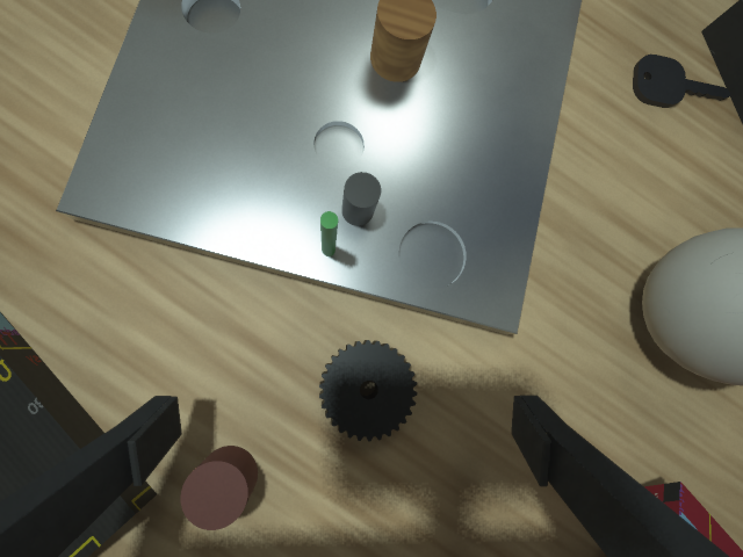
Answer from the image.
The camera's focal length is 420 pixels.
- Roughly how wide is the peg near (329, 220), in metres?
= 0.005
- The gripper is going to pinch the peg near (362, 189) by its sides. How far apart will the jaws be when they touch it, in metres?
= 0.012
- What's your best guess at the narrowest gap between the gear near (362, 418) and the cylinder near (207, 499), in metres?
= 0.031
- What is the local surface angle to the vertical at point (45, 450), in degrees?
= 74
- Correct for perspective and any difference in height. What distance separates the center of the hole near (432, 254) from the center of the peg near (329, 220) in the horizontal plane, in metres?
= 0.040
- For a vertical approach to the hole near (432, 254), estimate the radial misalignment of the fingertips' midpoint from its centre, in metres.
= 0.065
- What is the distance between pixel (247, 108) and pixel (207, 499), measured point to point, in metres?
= 0.139
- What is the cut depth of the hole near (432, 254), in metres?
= 0.003
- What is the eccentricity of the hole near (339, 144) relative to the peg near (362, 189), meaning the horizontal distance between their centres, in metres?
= 0.027
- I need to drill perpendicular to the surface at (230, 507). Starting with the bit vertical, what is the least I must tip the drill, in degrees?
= 0
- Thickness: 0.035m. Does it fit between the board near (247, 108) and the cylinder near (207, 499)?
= Yep.
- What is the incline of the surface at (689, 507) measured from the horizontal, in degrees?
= 35
